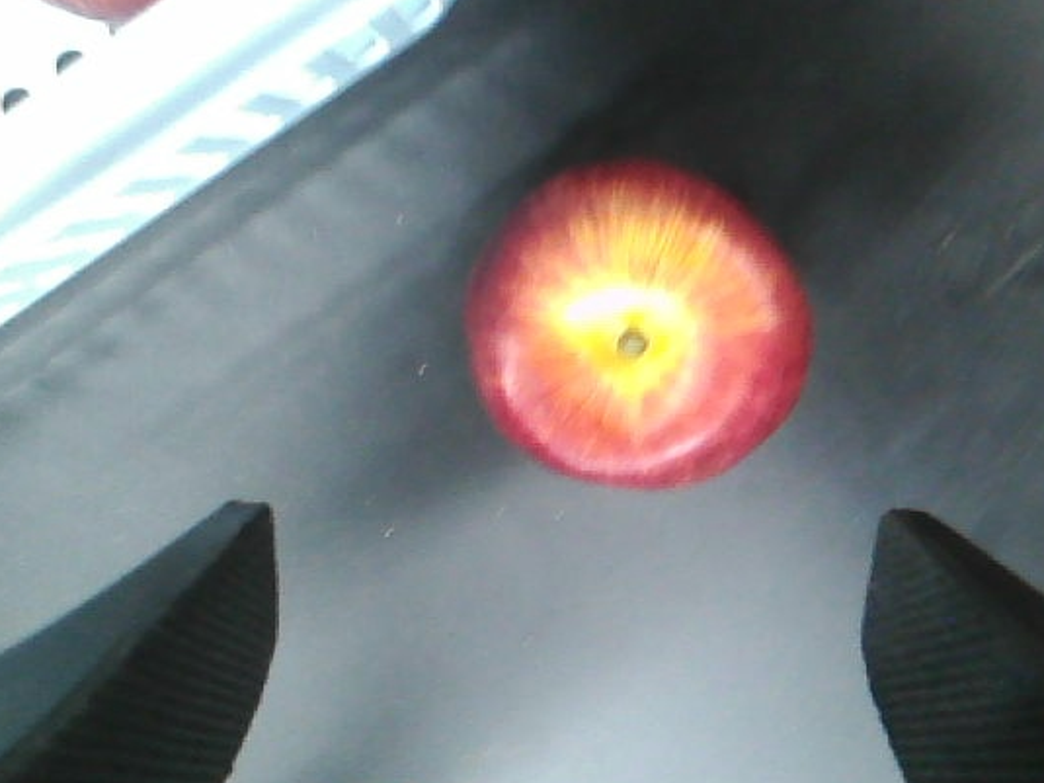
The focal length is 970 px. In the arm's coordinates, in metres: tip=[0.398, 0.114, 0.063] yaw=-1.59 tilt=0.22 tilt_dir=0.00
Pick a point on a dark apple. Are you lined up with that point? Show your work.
Dark apple: pixel (641, 317)
Where the gripper would land: (580, 413)
Gap right in the image ≈ 0.012 m
Gap up in the image ≈ 0.022 m
Image right, in the arm's axes = (cos(yaw), sin(yaw)) = (cos(-1.59), sin(-1.59)) = (-0.019, -1.000)
Image up, in the arm's axes = (-sin(yaw), cos(yaw)) = (1.000, -0.019)
Move = gap right · image right + gap up · image up = 0.012 · (-0.019, -1.000) + 0.022 · (1.000, -0.019) = (0.022, -0.012) m
New position = tip + move = (0.398, 0.114) + (0.022, -0.012) = (0.420, 0.102) m
Distance to move = √(0.022² + (-0.012)²) = 0.025 m
Lined up (within 0.02 m)? 0.025 ≥ 0.02, so no
